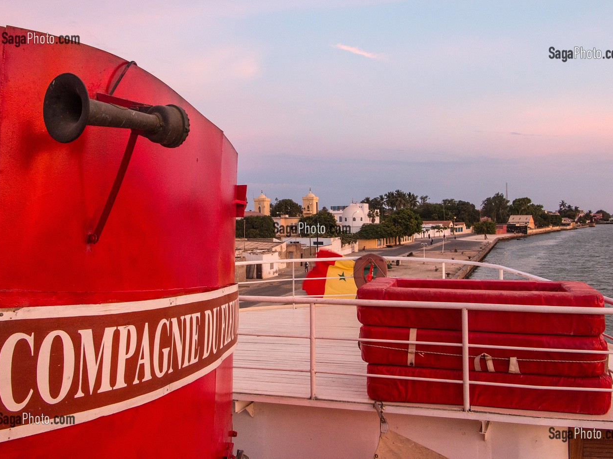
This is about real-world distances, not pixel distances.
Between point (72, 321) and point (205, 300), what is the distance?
0.92 metres

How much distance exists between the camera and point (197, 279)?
8.97ft

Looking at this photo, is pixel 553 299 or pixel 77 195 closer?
pixel 77 195

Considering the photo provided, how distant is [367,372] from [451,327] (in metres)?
0.87

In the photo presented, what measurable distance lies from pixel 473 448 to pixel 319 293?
643cm

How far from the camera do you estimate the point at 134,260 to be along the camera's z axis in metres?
2.23

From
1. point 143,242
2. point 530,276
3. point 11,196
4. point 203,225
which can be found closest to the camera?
point 11,196

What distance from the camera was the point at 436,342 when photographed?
3862 mm

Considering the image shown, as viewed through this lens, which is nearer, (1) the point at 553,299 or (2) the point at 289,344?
(1) the point at 553,299

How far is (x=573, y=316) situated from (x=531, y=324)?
32cm

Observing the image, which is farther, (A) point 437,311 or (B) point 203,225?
(A) point 437,311

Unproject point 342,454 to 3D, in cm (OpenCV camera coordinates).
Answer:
(32, 202, 421)

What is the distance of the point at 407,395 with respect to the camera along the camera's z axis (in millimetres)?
4042

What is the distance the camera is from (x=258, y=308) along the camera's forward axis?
9.40 metres

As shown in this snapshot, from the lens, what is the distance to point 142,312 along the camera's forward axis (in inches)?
86.6

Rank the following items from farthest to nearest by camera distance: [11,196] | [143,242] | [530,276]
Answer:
[530,276] > [143,242] > [11,196]

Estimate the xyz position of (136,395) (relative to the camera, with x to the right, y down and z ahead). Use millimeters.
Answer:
(-783, 764, 2174)

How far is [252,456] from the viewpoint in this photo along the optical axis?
175 inches

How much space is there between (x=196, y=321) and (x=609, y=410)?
3488mm

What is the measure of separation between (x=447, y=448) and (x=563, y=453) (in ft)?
3.10

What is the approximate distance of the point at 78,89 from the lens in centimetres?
160

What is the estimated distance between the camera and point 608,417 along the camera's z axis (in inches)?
147

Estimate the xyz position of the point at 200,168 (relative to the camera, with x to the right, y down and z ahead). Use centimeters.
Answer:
(-63, -36, 281)
